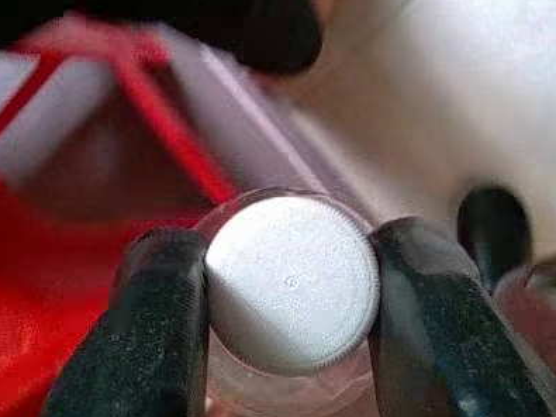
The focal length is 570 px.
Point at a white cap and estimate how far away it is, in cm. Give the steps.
Pixel: (292, 268)
Edges: (286, 198), (301, 373)
Size in pixels = √((301 − 286)² + (373 − 198)²) = 176 px
True size ≈ 2.7 cm
Depth = focal length × true size / size in pixels = 570 × 2.7 / 176 = 8.7 cm
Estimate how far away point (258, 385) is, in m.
0.102
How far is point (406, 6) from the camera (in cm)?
60.6
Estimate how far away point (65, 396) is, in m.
0.060
